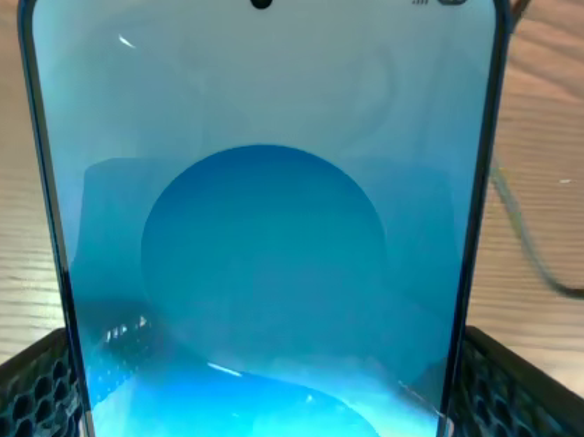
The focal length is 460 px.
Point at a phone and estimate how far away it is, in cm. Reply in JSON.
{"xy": [263, 91], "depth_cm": 7.5}
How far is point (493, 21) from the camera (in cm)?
7.0
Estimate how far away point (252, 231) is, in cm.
8.2
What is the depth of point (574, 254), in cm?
30.1
